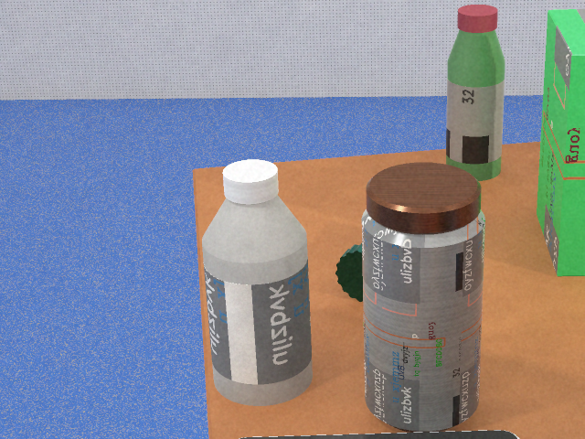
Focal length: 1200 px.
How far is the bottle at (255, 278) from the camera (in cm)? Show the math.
True size ≈ 14.2 cm
Edge pixels: (250, 160), (262, 405)
Size in pixels = √((262 - 250)² + (405 - 160)²) = 245 px
Distance = focal length × true size / size in pixels = 1200 × 14.2 / 245 = 69.6 cm
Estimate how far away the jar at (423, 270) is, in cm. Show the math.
True size ≈ 14.6 cm
Edge pixels: (423, 162), (423, 431)
Size in pixels = 431 - 162 = 269 px
Distance = focal length × true size / size in pixels = 1200 × 14.6 / 269 = 65.1 cm
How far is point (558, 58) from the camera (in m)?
0.780
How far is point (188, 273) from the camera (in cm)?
249.7
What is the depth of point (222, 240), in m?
0.653
